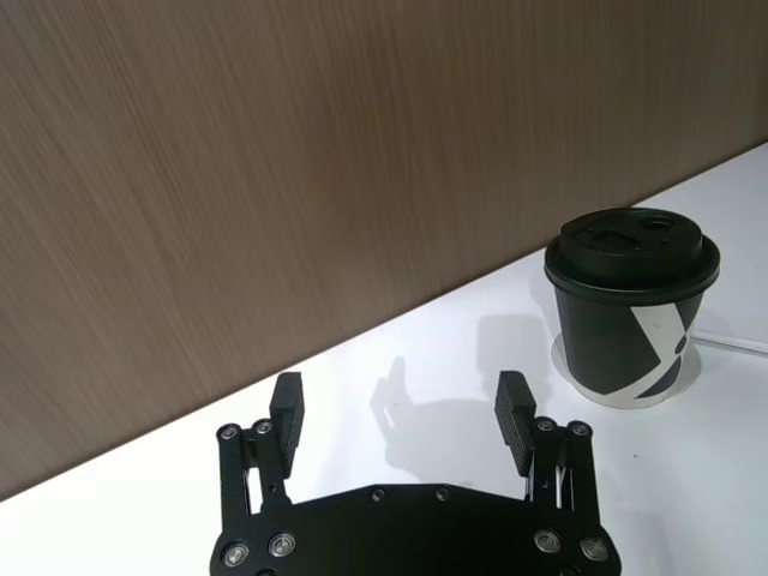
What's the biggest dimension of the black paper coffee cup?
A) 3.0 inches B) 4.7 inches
B) 4.7 inches

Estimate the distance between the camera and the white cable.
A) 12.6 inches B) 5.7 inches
A) 12.6 inches

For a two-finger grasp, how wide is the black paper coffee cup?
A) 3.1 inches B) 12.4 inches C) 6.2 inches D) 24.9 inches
A) 3.1 inches

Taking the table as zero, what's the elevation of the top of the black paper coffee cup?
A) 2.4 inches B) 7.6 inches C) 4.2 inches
C) 4.2 inches

